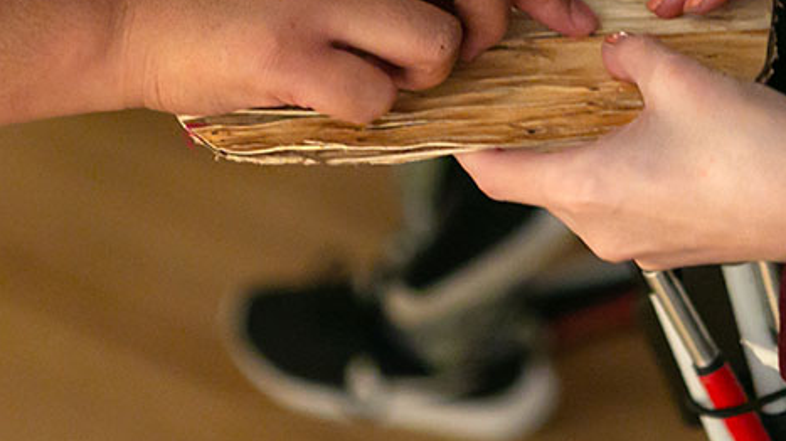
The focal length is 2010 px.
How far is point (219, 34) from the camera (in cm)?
68.6
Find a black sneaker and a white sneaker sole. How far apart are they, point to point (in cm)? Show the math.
Black sneaker: at (382, 364), depth ≈ 138.7 cm
White sneaker sole: at (401, 398), depth ≈ 137.6 cm
Offset across the image ≈ 2.5 cm
Depth offset = 138.7 − 137.6 = 1.1 cm
Total distance = √(offset across the image² + depth offset²) = √(2.5² + 1.1²) = 2.7 cm
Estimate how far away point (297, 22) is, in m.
0.681
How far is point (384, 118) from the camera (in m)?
0.697
